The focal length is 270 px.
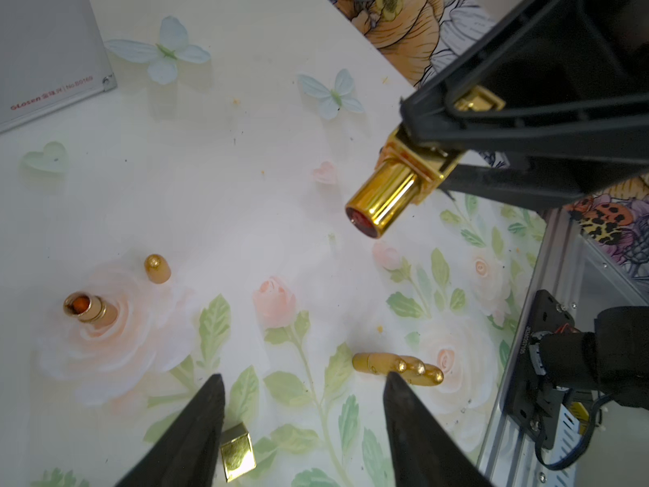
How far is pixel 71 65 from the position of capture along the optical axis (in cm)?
24.6

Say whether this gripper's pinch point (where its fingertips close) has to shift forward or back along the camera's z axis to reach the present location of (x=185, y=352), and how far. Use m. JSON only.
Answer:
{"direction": "forward", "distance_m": 0.151}

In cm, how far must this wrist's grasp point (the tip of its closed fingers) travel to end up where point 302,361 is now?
20.1

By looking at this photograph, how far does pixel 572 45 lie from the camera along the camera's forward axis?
0.314ft

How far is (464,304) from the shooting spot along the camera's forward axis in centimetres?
39.6

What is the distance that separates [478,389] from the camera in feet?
1.177

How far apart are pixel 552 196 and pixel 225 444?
0.822 feet

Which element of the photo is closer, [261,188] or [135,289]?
[135,289]

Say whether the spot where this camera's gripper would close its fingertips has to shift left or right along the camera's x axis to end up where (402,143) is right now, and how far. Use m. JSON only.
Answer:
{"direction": "right", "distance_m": 0.032}

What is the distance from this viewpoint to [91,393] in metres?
0.213

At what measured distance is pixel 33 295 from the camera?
217 mm

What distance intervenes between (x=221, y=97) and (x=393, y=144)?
34.0cm

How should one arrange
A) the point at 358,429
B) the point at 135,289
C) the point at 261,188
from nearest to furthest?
the point at 135,289, the point at 358,429, the point at 261,188

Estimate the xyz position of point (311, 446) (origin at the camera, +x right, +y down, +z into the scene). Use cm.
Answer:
(-1.4, 18.0, 26.4)

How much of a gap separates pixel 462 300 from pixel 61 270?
46.0 centimetres

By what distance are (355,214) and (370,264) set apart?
26.9 cm

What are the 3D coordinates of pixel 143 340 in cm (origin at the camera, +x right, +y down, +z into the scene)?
(-16.3, 8.1, 23.8)

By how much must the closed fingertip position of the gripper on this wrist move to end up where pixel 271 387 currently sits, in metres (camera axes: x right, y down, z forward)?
(-0.047, 0.083, 0.170)

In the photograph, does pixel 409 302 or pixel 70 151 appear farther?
pixel 409 302

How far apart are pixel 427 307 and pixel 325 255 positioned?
0.153 meters

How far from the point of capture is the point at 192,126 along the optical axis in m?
0.323

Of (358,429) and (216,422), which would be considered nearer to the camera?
(216,422)

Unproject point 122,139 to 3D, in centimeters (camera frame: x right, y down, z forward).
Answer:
(-22.4, -10.8, 28.5)

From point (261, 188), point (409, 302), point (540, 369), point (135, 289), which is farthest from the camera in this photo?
point (540, 369)

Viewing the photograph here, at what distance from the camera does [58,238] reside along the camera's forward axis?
0.235 metres

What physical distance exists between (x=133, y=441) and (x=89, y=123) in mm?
295

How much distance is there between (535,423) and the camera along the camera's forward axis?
361mm
